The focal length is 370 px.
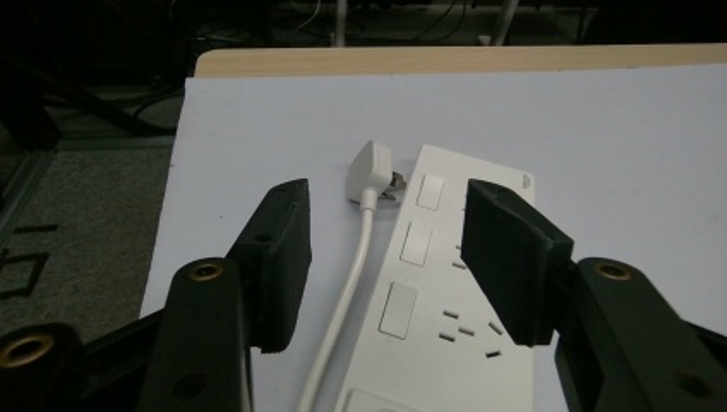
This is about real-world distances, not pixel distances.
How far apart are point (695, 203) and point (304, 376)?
13.11 inches

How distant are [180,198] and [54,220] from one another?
3.494 feet

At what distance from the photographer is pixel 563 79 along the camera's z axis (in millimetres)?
418

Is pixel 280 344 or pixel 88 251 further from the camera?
pixel 88 251

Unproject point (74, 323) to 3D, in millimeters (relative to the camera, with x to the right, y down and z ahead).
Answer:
(-664, 269, 847)

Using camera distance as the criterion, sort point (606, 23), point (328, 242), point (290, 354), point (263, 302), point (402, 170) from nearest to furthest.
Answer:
1. point (263, 302)
2. point (290, 354)
3. point (328, 242)
4. point (402, 170)
5. point (606, 23)

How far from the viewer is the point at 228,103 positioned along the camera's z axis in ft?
1.09

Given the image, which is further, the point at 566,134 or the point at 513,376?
the point at 566,134

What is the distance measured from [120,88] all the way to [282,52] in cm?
139.1

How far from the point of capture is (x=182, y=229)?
0.24m

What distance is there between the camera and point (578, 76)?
42.8 cm

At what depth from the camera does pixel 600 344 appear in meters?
0.06

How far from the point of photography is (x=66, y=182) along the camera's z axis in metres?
1.12

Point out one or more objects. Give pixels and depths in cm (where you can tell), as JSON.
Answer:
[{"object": "strip", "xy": [429, 342], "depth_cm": 18.2}, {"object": "plug", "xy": [371, 170], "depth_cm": 24.6}, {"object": "cord", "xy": [347, 301]}]

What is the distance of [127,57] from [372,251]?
1.56m

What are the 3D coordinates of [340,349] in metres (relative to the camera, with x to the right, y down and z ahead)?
(-0.013, 0.077, 0.200)

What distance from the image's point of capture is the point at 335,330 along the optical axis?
196 millimetres

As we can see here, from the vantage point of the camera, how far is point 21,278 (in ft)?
2.97
